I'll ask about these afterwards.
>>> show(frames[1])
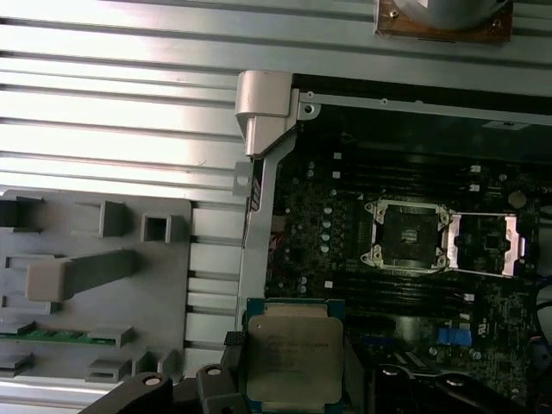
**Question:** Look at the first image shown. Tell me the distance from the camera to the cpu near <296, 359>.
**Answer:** 15.0 centimetres.

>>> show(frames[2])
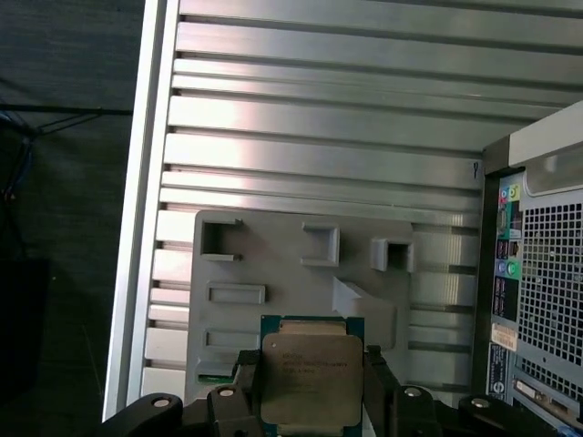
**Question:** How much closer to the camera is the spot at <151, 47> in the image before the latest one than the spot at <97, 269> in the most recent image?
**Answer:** 81.7 centimetres.

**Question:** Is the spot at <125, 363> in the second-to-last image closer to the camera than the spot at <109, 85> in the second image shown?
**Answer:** Yes.

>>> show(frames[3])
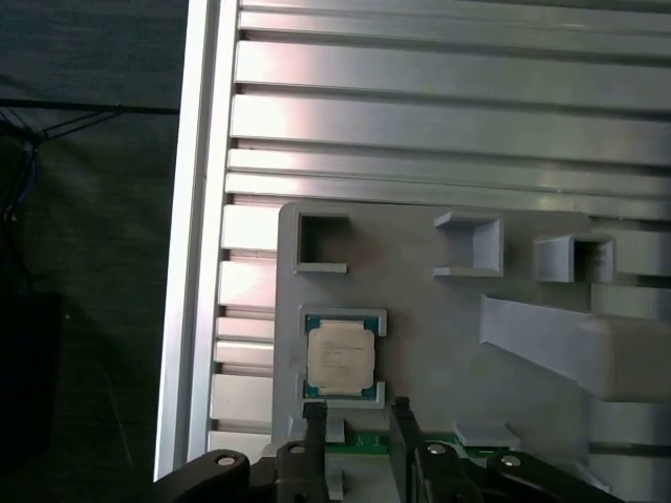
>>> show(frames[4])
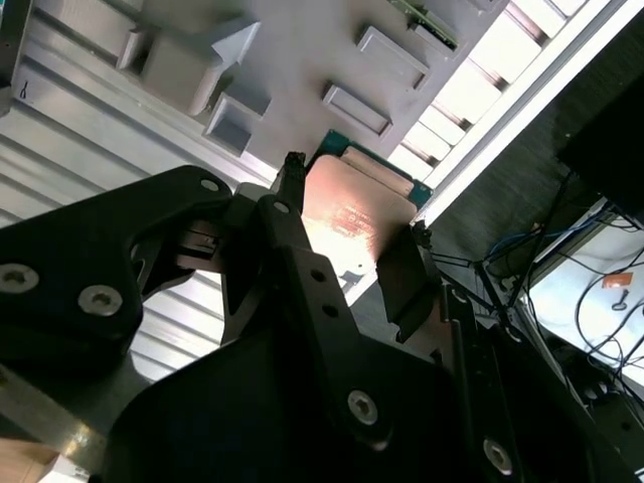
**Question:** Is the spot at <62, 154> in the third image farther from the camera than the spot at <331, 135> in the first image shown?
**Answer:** Yes.

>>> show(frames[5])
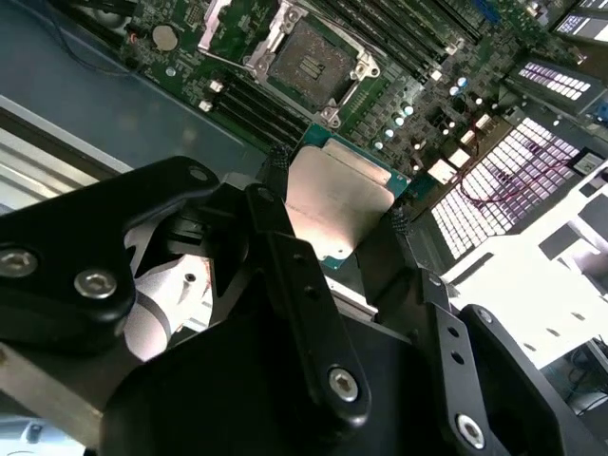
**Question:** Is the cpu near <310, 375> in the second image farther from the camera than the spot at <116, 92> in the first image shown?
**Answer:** No.

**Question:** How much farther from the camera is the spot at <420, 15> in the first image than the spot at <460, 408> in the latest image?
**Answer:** 31.3 centimetres.

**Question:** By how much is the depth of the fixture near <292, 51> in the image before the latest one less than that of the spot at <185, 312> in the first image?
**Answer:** 8.6 centimetres.

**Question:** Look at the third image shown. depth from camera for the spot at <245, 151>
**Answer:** 29.8 centimetres.

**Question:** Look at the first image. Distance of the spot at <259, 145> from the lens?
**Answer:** 22.9 centimetres.

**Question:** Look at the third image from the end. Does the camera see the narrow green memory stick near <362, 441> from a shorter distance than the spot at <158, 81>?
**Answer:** Yes.

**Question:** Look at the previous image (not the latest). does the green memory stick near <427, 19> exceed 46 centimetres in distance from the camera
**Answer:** No.

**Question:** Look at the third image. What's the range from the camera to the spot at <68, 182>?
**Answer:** 117.3 centimetres.

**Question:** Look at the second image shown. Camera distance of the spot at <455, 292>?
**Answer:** 36.6 centimetres.

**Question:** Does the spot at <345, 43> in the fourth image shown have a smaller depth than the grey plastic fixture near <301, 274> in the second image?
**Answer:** Yes.

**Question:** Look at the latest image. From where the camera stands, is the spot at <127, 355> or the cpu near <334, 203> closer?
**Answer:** The spot at <127, 355>.

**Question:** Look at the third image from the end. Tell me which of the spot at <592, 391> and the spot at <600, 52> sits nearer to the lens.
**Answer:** The spot at <592, 391>.

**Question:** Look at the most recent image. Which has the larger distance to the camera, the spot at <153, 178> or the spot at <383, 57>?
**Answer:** The spot at <383, 57>.

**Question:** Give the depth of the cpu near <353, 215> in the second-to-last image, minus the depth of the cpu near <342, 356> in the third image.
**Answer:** -12.3 centimetres.

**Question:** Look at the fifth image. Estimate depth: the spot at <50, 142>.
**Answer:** 20.7 centimetres.

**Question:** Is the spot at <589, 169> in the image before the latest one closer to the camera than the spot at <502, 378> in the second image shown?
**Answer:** No.

